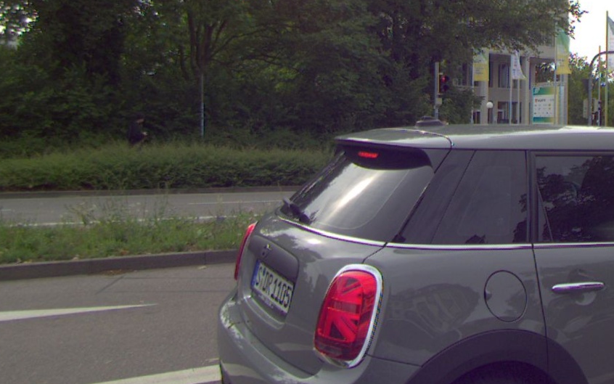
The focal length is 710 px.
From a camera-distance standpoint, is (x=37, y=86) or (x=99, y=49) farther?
(x=99, y=49)

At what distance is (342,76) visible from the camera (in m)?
26.1

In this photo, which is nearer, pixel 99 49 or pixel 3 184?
pixel 3 184

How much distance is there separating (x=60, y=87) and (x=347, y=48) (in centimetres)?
996

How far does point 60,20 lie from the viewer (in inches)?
1015

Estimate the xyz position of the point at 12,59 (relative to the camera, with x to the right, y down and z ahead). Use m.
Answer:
(-9.20, -4.16, 24.86)

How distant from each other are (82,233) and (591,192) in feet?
20.0

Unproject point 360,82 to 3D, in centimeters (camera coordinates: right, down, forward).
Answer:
(213, -415, 2817)

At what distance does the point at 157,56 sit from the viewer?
3070 cm

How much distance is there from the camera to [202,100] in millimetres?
25660

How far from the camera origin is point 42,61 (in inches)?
1003

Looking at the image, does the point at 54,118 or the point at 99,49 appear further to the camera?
the point at 99,49

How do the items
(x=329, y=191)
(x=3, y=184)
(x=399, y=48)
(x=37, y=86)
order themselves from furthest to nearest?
(x=399, y=48) → (x=37, y=86) → (x=3, y=184) → (x=329, y=191)

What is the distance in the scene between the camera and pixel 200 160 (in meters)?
18.3

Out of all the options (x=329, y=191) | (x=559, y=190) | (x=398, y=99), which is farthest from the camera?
(x=398, y=99)

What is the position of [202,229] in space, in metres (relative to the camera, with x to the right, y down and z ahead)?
(-1.11, 0.38, 8.41)

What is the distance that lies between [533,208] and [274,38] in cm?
2531

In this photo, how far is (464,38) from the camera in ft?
121

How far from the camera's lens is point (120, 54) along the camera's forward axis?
3000 centimetres

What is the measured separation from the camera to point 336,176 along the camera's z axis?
352 cm

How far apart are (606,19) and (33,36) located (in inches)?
1509

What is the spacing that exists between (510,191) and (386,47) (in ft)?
101

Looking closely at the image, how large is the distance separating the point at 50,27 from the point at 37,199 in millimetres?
12507
